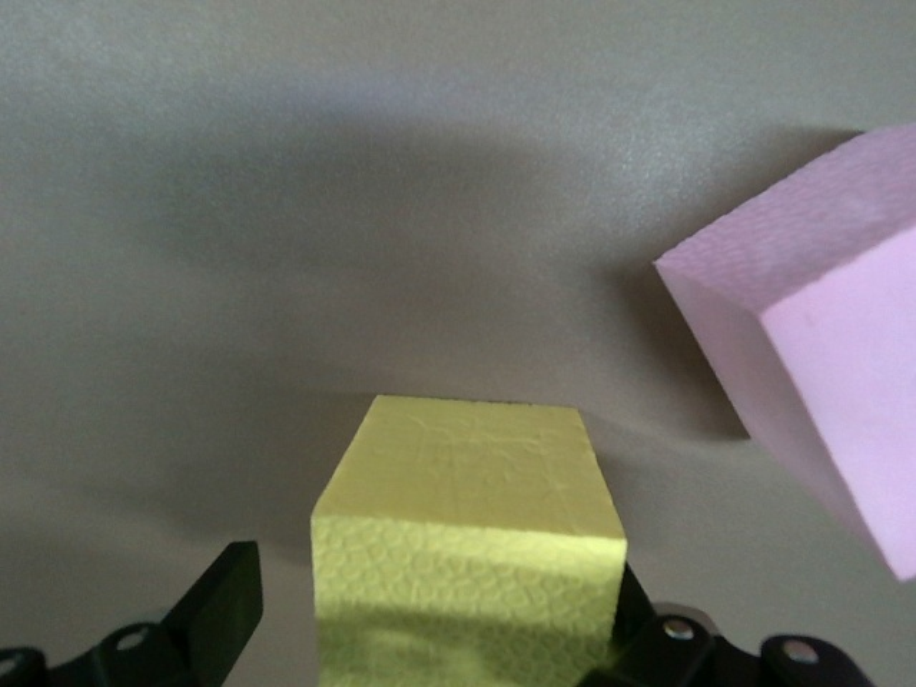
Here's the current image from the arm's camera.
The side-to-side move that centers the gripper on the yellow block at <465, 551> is 0.01 m to the right.
